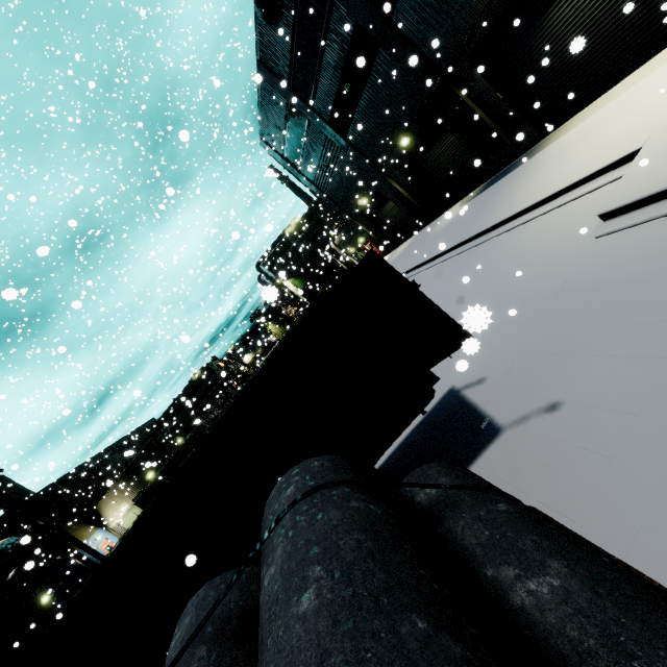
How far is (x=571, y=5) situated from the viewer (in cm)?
1033

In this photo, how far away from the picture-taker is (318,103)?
2064cm

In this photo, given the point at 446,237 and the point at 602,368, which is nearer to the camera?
the point at 602,368

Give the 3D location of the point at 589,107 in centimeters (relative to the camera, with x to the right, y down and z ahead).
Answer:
(883, -779, 1152)

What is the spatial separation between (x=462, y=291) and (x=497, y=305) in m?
2.64

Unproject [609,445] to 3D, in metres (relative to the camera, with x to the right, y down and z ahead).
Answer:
(3.18, 1.29, 3.84)

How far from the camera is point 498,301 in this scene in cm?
828

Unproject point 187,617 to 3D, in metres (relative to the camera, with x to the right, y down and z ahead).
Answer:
(-0.87, 1.69, 1.98)

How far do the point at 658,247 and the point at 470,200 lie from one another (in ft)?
44.2

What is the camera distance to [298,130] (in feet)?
80.6

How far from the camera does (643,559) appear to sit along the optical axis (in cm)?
296

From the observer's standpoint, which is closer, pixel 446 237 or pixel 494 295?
pixel 494 295

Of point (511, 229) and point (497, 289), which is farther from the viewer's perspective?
point (511, 229)

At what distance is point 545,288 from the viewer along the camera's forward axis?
7000 millimetres

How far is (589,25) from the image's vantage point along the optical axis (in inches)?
411

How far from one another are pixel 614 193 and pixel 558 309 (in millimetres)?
2831

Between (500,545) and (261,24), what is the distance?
25.1 metres

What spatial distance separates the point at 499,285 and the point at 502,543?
8.43 metres

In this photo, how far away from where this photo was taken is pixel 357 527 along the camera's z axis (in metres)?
1.42

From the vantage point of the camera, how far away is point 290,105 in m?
22.7

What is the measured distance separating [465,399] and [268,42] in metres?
22.7

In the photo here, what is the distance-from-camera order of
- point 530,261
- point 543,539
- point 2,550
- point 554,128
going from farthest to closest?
point 554,128, point 2,550, point 530,261, point 543,539

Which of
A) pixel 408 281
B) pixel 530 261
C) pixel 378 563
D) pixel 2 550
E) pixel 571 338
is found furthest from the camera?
pixel 2 550
